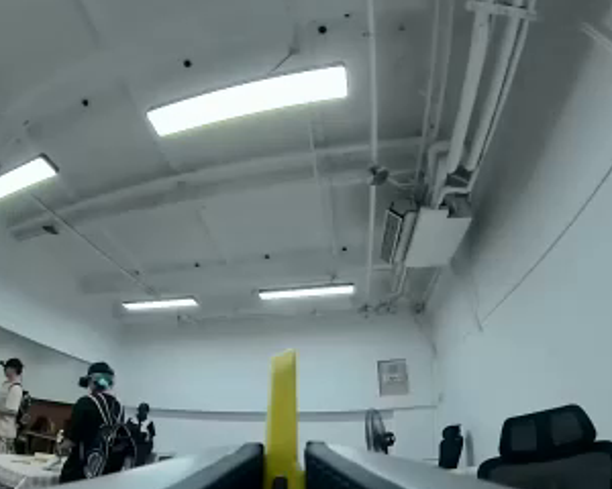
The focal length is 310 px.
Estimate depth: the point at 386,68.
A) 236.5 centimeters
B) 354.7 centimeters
A
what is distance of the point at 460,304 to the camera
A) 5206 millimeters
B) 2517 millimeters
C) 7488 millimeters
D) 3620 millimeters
D
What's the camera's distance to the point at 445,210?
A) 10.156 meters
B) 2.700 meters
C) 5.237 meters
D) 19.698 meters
B
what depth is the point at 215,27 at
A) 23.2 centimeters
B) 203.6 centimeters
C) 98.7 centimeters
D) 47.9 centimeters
B
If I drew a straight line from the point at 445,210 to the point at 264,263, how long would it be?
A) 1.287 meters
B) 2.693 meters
B
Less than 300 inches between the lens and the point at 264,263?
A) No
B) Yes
B
